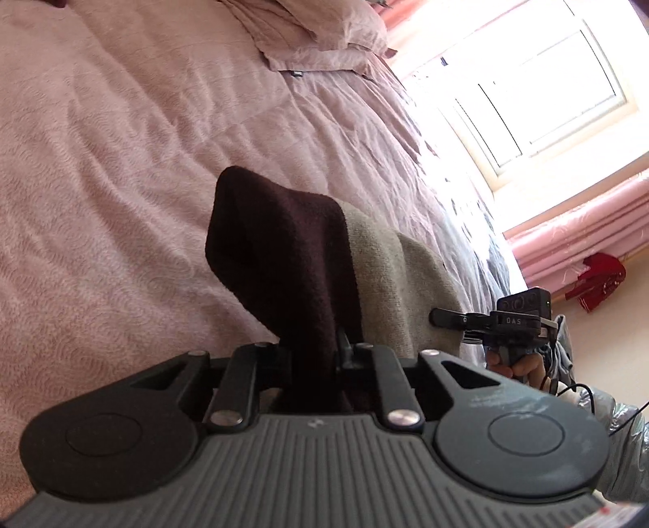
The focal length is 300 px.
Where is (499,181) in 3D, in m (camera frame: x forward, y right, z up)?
(2.107, 1.492, 0.682)

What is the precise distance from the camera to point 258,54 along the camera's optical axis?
1.377ft

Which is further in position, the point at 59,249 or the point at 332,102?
the point at 332,102

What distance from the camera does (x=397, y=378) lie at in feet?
0.26

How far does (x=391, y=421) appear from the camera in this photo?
0.199 feet

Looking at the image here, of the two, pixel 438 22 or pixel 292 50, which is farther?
pixel 438 22

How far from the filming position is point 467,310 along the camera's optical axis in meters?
0.59

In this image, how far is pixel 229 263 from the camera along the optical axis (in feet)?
0.43

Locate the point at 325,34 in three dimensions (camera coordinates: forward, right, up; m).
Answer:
(0.415, 0.013, 0.397)

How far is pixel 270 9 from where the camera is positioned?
41.6 cm

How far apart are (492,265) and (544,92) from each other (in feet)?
6.20

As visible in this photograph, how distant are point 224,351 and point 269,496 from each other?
178 mm

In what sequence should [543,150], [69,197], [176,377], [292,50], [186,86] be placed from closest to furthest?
[176,377], [69,197], [186,86], [292,50], [543,150]

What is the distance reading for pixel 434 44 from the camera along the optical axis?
1181 mm

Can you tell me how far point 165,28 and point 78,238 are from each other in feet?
1.12

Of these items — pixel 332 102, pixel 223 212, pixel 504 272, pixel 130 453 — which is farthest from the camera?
pixel 504 272

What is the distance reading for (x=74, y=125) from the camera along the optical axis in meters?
0.17

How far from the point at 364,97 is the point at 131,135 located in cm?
66.4

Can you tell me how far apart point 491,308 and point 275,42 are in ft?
2.71

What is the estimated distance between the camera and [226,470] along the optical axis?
4.6 cm

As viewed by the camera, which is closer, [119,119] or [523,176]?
[119,119]

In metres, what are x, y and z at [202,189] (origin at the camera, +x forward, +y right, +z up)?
(0.259, -0.106, 0.069)

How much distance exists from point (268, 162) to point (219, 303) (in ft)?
0.61
